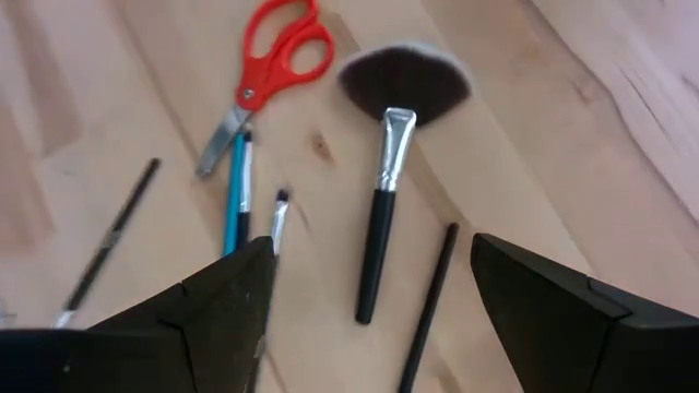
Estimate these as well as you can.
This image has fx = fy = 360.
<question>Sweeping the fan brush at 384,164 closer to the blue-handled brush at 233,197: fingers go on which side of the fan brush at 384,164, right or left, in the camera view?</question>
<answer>Right</answer>
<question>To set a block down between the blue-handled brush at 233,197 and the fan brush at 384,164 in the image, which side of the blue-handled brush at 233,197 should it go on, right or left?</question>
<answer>Right</answer>
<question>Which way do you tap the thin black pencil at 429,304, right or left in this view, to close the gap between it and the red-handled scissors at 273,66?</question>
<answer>Left</answer>
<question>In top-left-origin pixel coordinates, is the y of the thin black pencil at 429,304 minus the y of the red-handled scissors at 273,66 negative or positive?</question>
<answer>Positive</answer>
